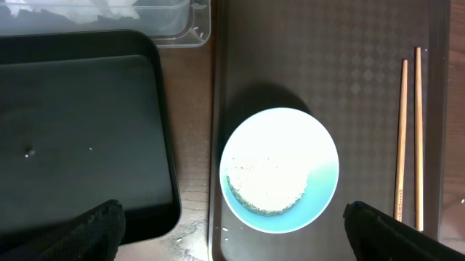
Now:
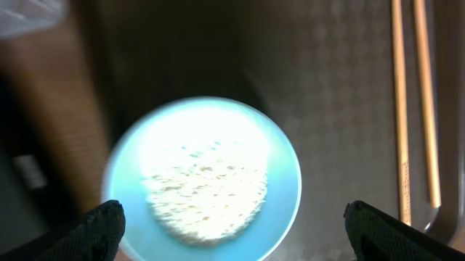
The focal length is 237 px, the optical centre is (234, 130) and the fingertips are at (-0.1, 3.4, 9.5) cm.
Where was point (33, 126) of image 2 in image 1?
[165, 107]
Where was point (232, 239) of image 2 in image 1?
[280, 213]
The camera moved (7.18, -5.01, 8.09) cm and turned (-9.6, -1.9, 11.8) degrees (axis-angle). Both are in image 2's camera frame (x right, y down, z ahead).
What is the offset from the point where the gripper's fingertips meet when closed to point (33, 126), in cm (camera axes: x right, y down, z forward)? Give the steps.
Same point in image 1: (165, 107)
Lens distortion: small
Without the rotation = (165, 107) rotated by (9.6, 1.9, -11.8) degrees = (164, 81)
Shift in x = 164 - 33 = 131 px
Pixels from centre = 164 - 234 = -70 px
Depth = (focal length * move right - pixels from centre * move ahead) / shift = (237 * 7.18 - (-70) * 8.09) / 131 = (1701.66 - (-566.3)) / 131 = 2267.96 / 131 = 17.3 cm
Right of the camera ≈ -14.9 cm
Down from the camera ≈ -0.3 cm
From the fingertips = (right, down, depth) - fingertips = (-14.9, -0.3, 17.3) - (-0.1, 3.4, 9.5) = (-14.8, -3.7, 7.8) cm
Would the fingertips close on that exact spot? no
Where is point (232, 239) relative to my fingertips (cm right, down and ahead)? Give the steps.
Same point in image 1: (280, 213)
Lens distortion: small
Without the rotation = (280, 213) rotated by (9.6, 1.9, -11.8) degrees = (298, 160)
Shift in y = 160 - 239 = -79 px
Pixels from centre = 160 - 130 = 30 px
Depth = (focal length * move down - pixels from centre * move ahead) / shift = (237 * (-5.01) - 30 * 8.09) / (-79) = (-1187.37 - 242.7) / (-79) = -1430.07 / (-79) = 18.1 cm
Right of the camera = (x - centre x) * depth / focal length = (232 - 234) * 18.1 / 237 = -0.2 cm
Down from the camera = (y - centre y) * depth / focal length = (239 - 130) * 18.1 / 237 = 8.3 cm
From the fingertips = (right, down, depth) - fingertips = (-0.2, 8.3, 18.1) - (-0.1, 3.4, 9.5) = (-0.1, 4.9, 8.6) cm
Would the fingertips close on that exact spot? no
